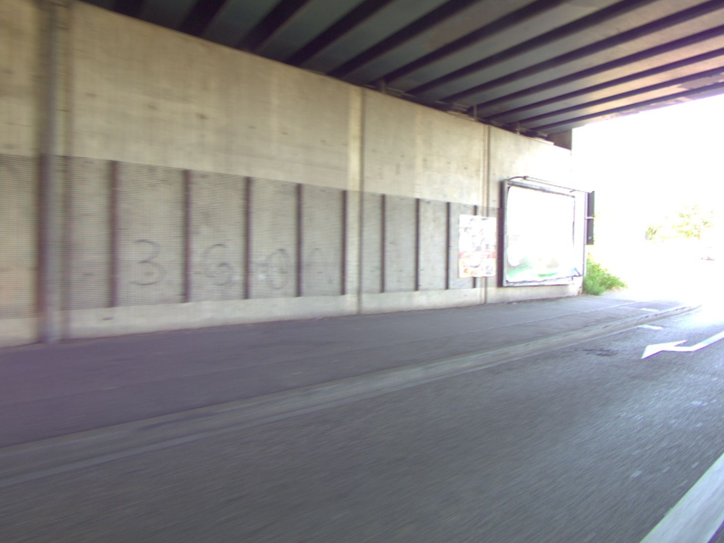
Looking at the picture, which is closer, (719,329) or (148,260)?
(148,260)

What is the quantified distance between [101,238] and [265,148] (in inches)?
120

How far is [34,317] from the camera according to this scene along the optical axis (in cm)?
673

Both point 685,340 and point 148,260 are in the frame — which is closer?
point 148,260

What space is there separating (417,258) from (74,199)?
6.89 m

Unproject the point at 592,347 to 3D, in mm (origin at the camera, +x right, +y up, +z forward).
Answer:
(3782, -1190, 8482)

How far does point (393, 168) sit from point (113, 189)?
5.65 m

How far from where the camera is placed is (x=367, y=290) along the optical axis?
1050cm

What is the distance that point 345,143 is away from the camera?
1001 centimetres

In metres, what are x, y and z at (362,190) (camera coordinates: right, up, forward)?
(0.01, 1.58, 10.34)

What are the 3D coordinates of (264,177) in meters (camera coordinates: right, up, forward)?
(-1.69, 1.58, 8.85)

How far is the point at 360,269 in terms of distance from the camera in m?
10.4

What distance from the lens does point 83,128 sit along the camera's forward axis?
6950 mm

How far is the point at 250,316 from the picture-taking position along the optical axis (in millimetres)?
8810

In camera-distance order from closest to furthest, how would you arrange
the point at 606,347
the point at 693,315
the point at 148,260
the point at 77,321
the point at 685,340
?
the point at 77,321
the point at 148,260
the point at 606,347
the point at 685,340
the point at 693,315

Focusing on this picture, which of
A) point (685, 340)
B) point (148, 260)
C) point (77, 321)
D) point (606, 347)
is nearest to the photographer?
point (77, 321)

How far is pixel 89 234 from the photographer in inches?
279

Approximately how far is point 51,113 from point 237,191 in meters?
2.83

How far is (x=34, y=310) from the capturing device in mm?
6708

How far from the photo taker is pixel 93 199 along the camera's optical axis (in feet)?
23.3

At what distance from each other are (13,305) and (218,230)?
2964mm

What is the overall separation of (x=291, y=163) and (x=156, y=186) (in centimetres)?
247

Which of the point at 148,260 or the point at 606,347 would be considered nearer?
the point at 148,260
